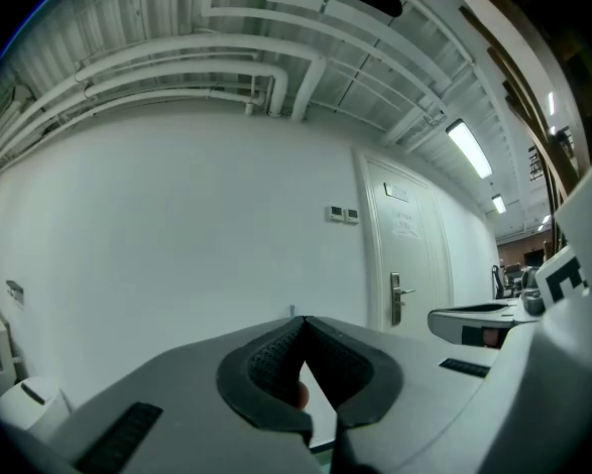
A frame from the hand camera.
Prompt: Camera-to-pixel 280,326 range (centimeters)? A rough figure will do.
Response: 9

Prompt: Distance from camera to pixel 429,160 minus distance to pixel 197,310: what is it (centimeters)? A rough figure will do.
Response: 111

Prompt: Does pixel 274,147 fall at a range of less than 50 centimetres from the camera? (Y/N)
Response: N

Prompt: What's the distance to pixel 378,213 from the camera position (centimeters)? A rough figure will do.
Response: 103

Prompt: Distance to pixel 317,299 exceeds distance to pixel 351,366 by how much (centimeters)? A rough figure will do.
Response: 68

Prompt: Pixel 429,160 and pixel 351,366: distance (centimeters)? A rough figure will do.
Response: 281

